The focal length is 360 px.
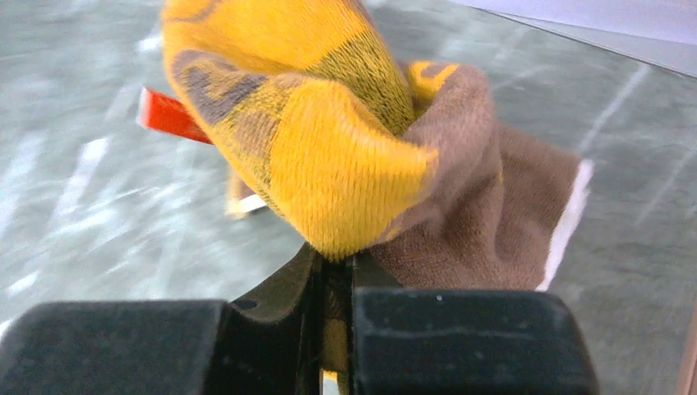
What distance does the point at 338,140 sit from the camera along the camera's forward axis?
0.315 ft

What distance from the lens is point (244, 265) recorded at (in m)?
0.189

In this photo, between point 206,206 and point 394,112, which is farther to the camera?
point 206,206

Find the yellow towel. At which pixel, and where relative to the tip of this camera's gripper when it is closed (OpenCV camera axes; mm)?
(329, 148), offset (-1, -31, -53)

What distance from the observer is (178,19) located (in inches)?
5.41

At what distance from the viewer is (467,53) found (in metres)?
0.202

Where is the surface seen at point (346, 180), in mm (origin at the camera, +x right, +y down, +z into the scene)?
(-2, -4, 96)

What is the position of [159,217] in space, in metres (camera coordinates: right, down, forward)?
(-0.109, 0.012, 0.197)

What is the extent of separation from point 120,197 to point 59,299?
6.3 centimetres

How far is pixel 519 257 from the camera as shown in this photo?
152mm

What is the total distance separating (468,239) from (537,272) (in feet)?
0.128

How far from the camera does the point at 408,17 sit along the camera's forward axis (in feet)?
0.682

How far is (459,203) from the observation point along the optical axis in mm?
142

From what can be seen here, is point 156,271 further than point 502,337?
Yes

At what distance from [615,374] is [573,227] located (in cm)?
7.2

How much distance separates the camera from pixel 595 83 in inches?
7.62

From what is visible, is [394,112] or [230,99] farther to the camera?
[394,112]

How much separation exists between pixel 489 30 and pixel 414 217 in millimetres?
146
